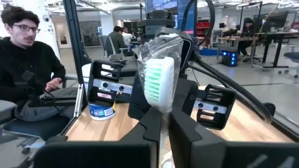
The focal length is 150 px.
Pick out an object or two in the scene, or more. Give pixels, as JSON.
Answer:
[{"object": "person", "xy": [28, 68]}]

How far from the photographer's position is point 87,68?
21.76 inches

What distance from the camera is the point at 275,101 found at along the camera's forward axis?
274.6 cm

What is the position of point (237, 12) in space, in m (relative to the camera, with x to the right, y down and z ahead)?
(2.850, -2.358, 4.899)

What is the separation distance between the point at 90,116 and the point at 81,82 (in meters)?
0.162

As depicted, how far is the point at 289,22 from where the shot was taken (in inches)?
171.13

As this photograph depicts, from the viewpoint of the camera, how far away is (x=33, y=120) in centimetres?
117.6

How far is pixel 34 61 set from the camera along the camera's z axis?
3.803ft

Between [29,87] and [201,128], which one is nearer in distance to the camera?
[201,128]

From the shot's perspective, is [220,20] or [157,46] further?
[220,20]

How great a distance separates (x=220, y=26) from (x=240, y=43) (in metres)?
0.869

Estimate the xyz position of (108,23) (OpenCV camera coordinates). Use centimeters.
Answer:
(-135.3, -198.0, 493.3)

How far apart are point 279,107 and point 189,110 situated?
3.200 metres

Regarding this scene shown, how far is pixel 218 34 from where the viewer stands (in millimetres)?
5296

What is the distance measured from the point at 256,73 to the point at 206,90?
502.6 centimetres

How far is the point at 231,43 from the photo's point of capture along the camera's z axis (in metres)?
5.111

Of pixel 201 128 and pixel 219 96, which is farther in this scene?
pixel 219 96

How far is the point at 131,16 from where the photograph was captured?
4947 mm
